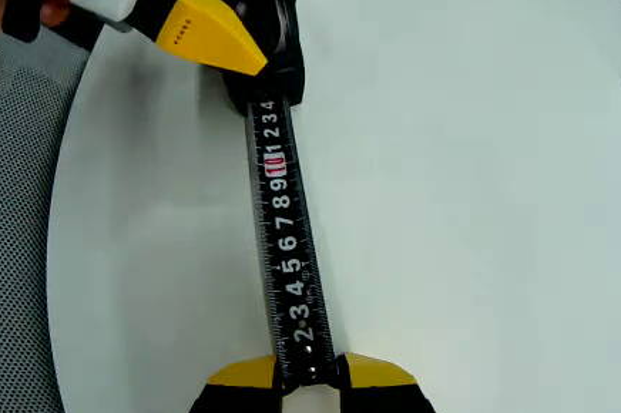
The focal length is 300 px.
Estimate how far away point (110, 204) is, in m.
0.16
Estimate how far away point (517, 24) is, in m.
0.20
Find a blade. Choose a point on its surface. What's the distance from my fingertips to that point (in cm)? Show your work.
Where the fingertips would meet: at (322, 352), depth ≈ 12.5 cm
Blade: at (284, 232), depth ≈ 12.7 cm
Ahead = object depth − fingertip depth = 12.7 − 12.5 = 0.2 cm
Right of the fingertips ≈ -1.6 cm
Down from the fingertips ≈ -5.4 cm
Distance = √(ahead² + right² + down²) = √(0.2² + (-1.6)² + (-5.4)²) = 5.6 cm
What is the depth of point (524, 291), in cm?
12.9
